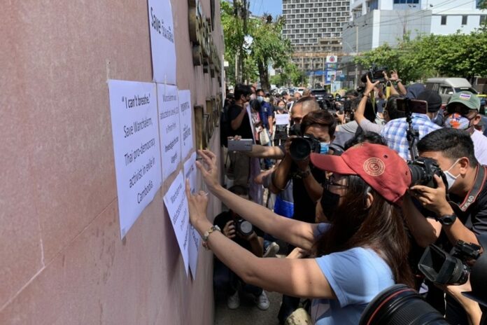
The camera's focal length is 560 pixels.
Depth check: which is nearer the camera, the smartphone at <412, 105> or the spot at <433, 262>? Should be the spot at <433, 262>.
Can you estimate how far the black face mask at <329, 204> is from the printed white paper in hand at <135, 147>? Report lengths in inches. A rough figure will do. Looks like 23 in.
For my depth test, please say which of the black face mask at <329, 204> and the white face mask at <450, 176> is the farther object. My answer is the white face mask.
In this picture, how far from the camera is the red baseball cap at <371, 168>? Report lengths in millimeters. Depth: 1372 mm.
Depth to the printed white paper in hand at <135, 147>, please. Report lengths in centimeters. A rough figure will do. Its depth is about 104 cm.
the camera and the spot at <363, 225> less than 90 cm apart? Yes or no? no
